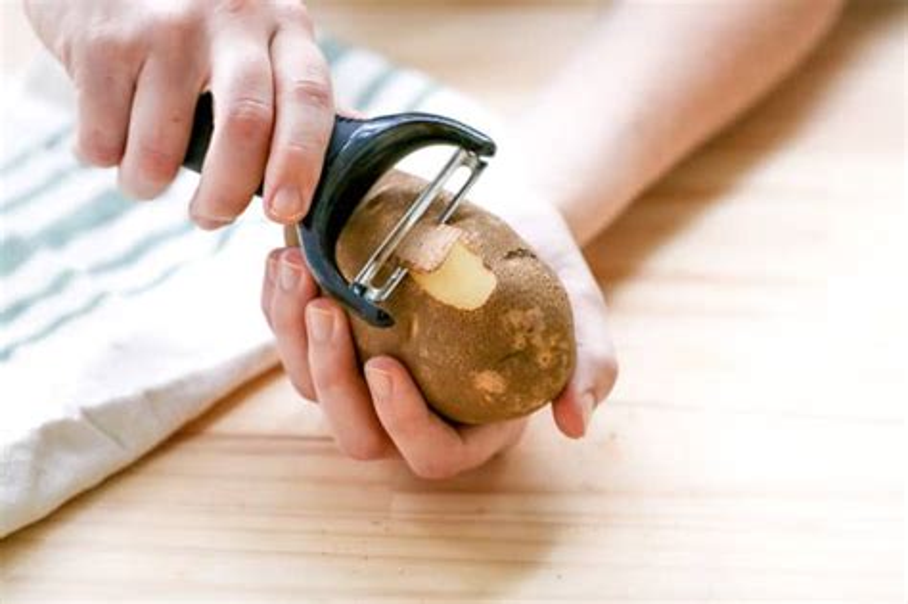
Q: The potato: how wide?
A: 0.071 m
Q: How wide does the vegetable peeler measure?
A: That'd be about 0.074 m.
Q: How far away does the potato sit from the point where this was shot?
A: 0.732 m from the camera.
